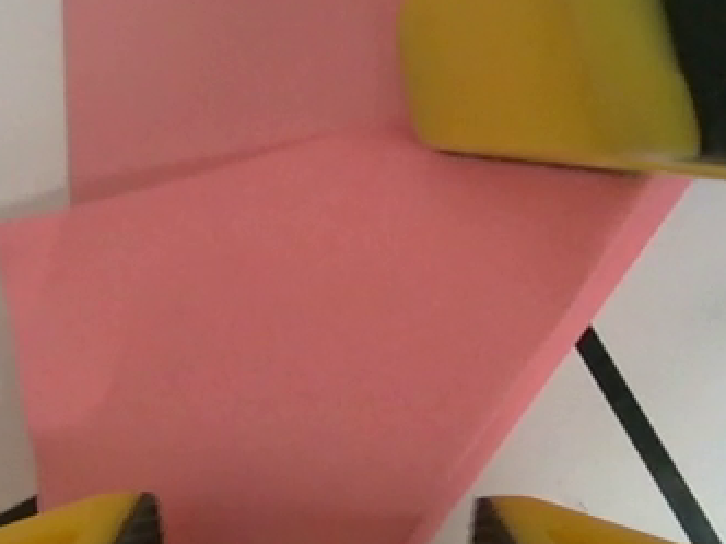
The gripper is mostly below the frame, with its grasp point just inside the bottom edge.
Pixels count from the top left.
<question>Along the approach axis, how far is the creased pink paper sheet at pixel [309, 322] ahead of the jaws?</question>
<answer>About 1.3 in, forward only.</answer>
